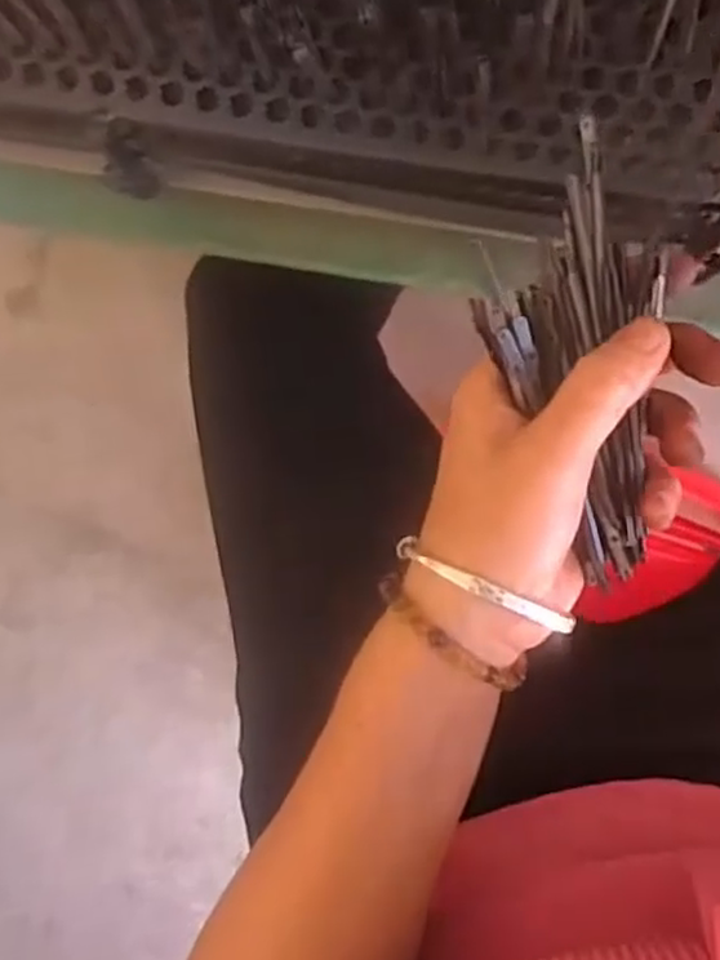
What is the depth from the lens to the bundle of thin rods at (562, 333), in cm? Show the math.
Edge pixels: (586, 114), (607, 584)
Real size across the view ≈ 14.9 cm
Apparent size = sqrt((607 - 586)^2 + (584 - 114)^2) = 470 px
Focal length ≈ 880 px
Distance = focal length * real size / apparent size = 880 * 14.9 / 470 = 27.9 cm
